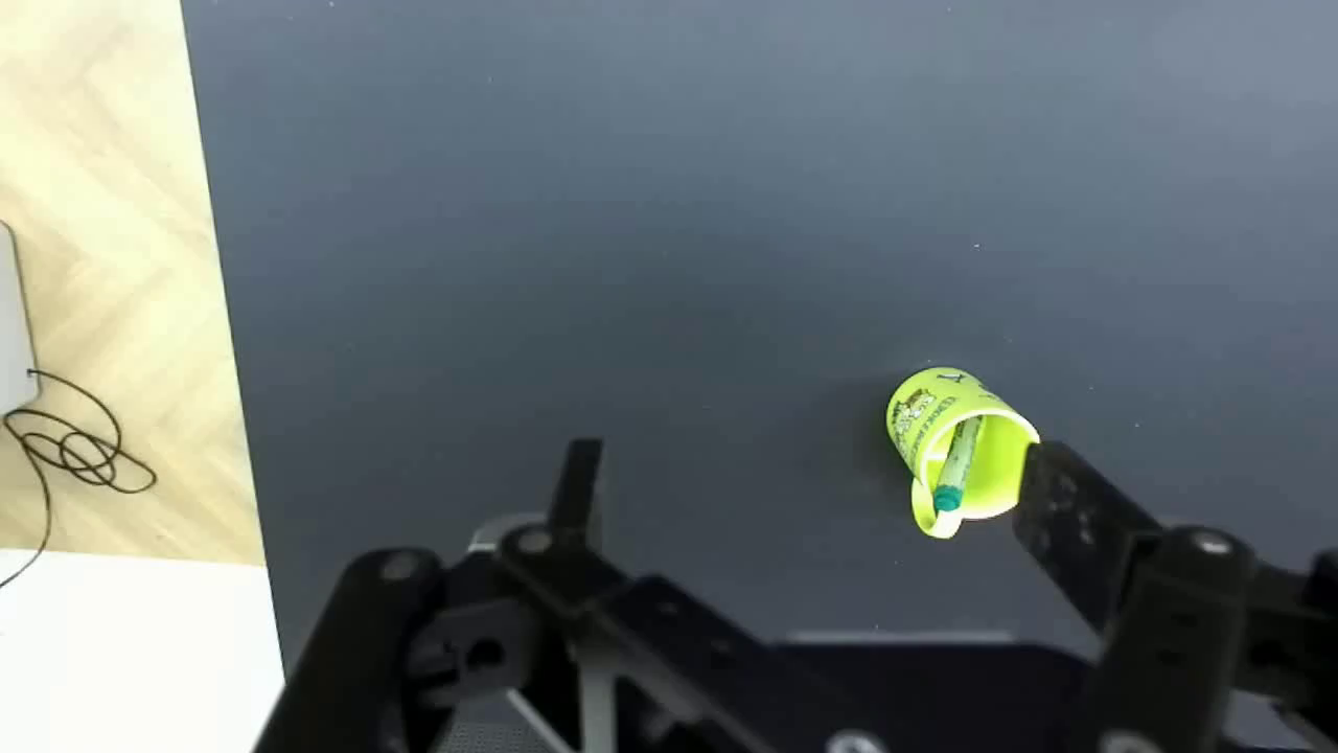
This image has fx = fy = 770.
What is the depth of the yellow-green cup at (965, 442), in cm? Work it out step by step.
Actual span ≈ 11.9 cm
Edges: (943, 367), (988, 516)
Apparent span = √((988 − 943)² + (516 − 367)²) = 156 px
Distance from the camera = focal length × actual span / apparent span = 770 × 11.9 / 156 = 58.7 cm
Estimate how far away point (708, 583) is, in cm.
68.8
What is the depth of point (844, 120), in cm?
55.8
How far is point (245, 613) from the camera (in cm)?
152.9
